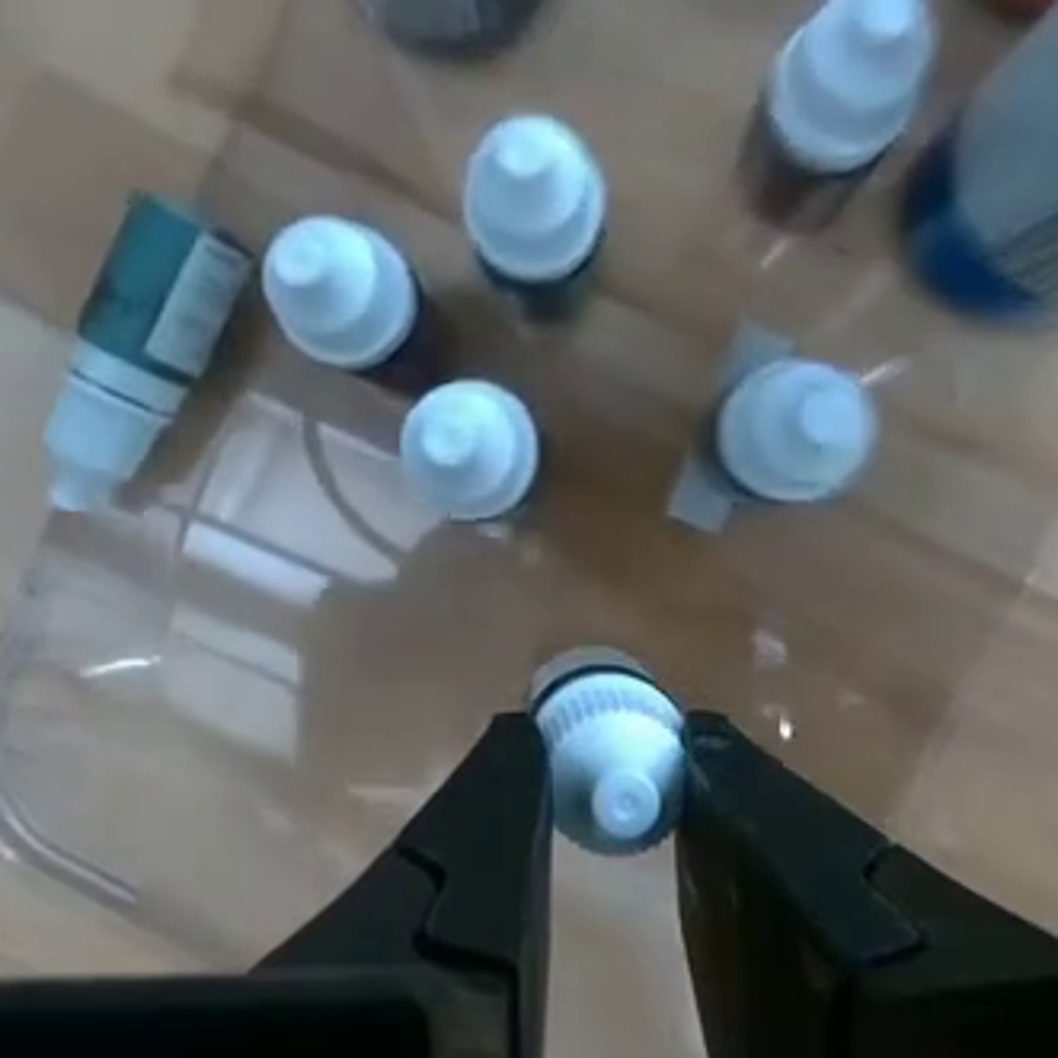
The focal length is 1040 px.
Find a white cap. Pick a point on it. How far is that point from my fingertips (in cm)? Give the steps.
Where the fingertips would meet: pixel (616, 755), depth ≈ 10.9 cm
White cap: pixel (334, 270), depth ≈ 12.2 cm
Forward = object depth - fingertip depth = 12.2 - 10.9 = 1.3 cm
Right of the fingertips ≈ -3.2 cm
Down from the fingertips ≈ -5.5 cm
Distance = √(forward² + right² + down²) = √(1.3² + (-3.2)² + (-5.5)²) = 6.5 cm
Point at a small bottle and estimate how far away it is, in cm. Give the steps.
Position in the image: (535, 206)
Edge pixels: (465, 218), (602, 218)
Span in the image = 602 - 465 = 137 px
True span ≈ 1.7 cm
Distance = focal length × true span / span in the image = 1040 × 1.7 / 137 = 12.9 cm
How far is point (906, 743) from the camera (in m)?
0.17
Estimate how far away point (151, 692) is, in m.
0.17
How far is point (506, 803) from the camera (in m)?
0.08
